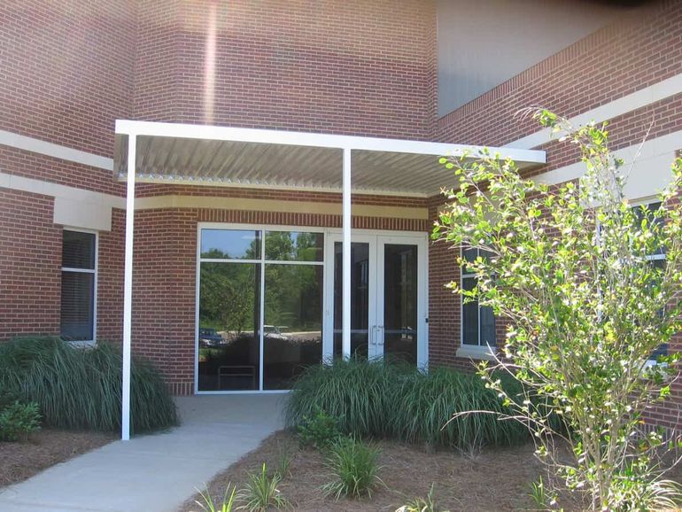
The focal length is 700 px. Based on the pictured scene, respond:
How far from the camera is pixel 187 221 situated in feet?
37.3

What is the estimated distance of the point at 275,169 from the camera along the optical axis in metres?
10.5

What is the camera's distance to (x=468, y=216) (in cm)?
465

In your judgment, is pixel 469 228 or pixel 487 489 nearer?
pixel 469 228

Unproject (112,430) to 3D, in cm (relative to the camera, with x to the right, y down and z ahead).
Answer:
(-265, 202, 815)

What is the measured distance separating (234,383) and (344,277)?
4.16 metres

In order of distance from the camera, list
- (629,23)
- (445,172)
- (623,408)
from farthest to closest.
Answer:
(445,172), (629,23), (623,408)

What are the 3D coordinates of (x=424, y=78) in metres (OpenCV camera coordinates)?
(1.50, -3.17, 12.59)

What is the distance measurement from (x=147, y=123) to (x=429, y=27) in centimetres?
655

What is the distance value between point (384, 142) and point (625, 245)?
4.68 metres

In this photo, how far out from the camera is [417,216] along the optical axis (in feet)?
40.5

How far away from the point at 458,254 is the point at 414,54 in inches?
149

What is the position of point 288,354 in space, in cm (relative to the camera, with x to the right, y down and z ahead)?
(-88, 165, 1175)

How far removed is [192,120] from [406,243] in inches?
166

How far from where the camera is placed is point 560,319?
14.3 ft

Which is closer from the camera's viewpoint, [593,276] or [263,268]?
[593,276]

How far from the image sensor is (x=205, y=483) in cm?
622

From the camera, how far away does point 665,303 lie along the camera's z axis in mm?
4461

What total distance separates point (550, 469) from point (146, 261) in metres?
7.35

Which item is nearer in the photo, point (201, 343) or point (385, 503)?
point (385, 503)

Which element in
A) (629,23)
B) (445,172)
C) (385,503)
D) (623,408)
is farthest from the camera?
(445,172)

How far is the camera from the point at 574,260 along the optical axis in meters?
4.51

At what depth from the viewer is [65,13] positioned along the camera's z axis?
35.9 feet
